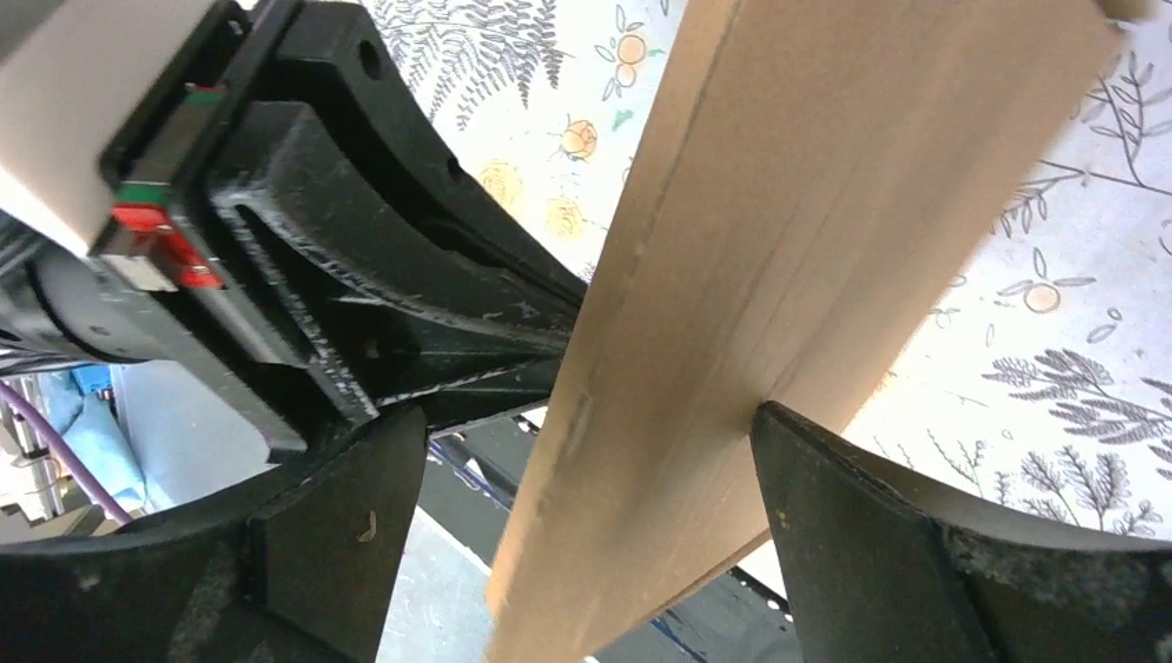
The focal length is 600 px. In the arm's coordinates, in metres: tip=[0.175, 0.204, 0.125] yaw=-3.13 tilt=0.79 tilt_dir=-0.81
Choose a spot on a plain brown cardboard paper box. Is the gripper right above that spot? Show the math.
Plain brown cardboard paper box: at (799, 283)
Where the gripper would land: (760, 304)
Offset right in the image ≈ 0.044 m
Offset up in the image ≈ 0.035 m
Image right, in the arm's axes = (cos(yaw), sin(yaw)) = (cos(-3.13), sin(-3.13)) = (-1.000, -0.012)
Image up, in the arm's axes = (-sin(yaw), cos(yaw)) = (0.012, -1.000)
Move = offset right × image right + offset up × image up = 0.044 × (-1.000, -0.012) + 0.035 × (0.012, -1.000) = (-0.044, -0.036) m
Goal = tip + move = (0.175, 0.204) + (-0.044, -0.036) = (0.131, 0.168) m
Distance to move = √((-0.044)² + (-0.036)²) = 0.057 m
Lined up (within 0.02 m)? 0.057 ≥ 0.02, so no
